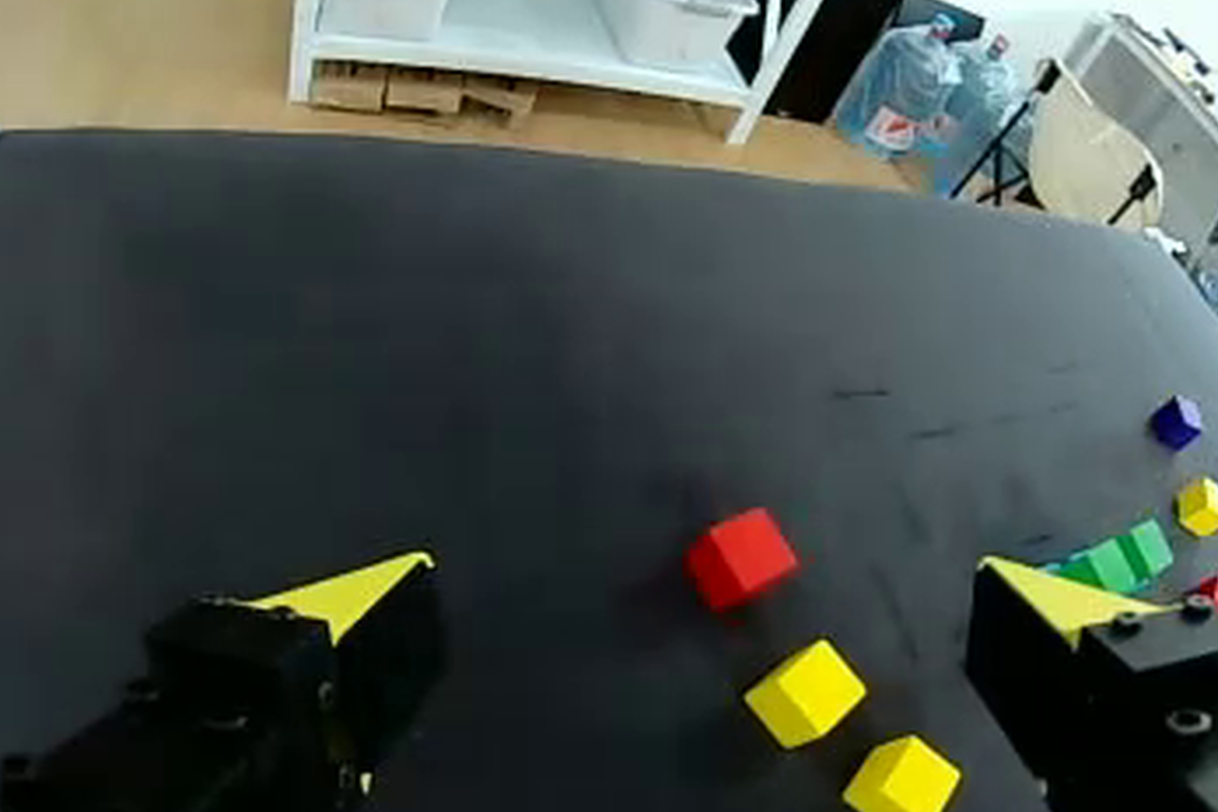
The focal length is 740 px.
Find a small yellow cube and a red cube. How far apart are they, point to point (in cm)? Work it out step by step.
Small yellow cube: pixel (1202, 509), depth ≈ 44.1 cm
Red cube: pixel (743, 554), depth ≈ 28.0 cm
Gap in the image plane ≈ 36.0 cm
Depth gap = 44.1 - 28.0 = 16.1 cm
Distance = sqrt(gap in the image plane^2 + depth gap^2) = sqrt(36.0^2 + 16.1^2) = 39.4 cm
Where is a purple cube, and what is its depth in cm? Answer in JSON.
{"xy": [1177, 425], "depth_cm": 50.5}
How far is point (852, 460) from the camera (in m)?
0.376
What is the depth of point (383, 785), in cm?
19.1
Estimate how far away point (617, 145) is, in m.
1.695
